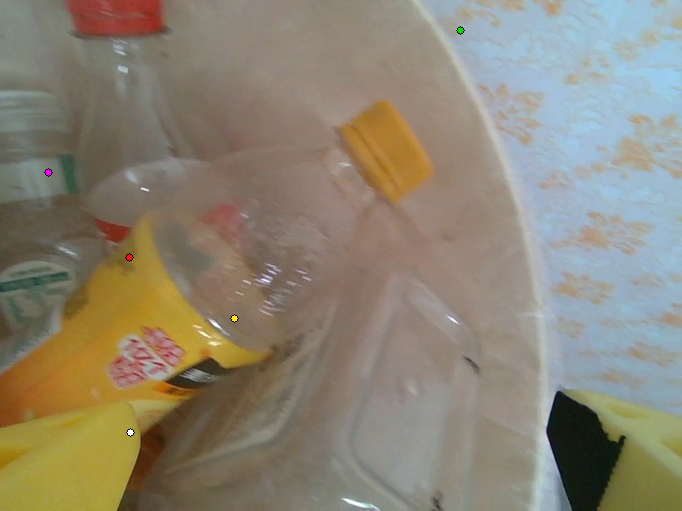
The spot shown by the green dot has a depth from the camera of 24.6 centimetres.
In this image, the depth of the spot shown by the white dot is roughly 8.9 centimetres.
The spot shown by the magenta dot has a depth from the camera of 18.8 centimetres.
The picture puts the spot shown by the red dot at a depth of 12.4 centimetres.
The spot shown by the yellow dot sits 13.0 centimetres from the camera.
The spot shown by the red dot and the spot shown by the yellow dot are 3.6 centimetres apart.
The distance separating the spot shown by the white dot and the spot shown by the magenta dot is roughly 15.2 centimetres.
